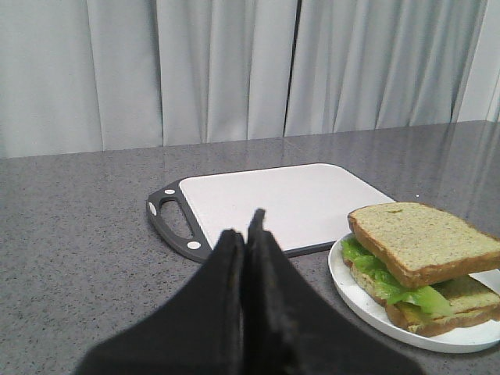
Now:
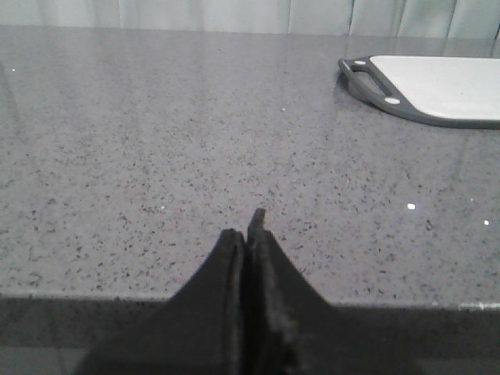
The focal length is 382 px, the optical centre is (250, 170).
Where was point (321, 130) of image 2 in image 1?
[126, 302]
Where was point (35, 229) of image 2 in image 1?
out of view
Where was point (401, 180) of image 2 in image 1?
hidden
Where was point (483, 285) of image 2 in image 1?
out of view
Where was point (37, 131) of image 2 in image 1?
out of view
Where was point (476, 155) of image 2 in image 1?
hidden
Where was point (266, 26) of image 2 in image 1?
[78, 145]
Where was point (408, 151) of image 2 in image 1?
hidden
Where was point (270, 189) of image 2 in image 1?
out of view
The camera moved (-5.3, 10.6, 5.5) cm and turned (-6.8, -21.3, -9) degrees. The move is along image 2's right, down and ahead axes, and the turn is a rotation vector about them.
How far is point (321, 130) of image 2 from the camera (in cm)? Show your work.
In image 1: (126, 302)
Lens distortion: small
Corrected for the turn = (126, 302) rotated by (6.8, 21.3, 9) degrees = (259, 239)
Shift in y = 239 - 130 = 109 px
Pixels from centre = 239 - 170 = 69 px
Depth = (focal length * move down - pixels from centre * move ahead) / shift = (382 * 10.6 - 69 * 5.5) / 109 = (4049.2 - 379.5) / 109 = 3669.7 / 109 = 33.7 cm
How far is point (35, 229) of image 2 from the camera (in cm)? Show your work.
In image 1: out of view, so can't triangulate
Depth ≈ 21.8 cm
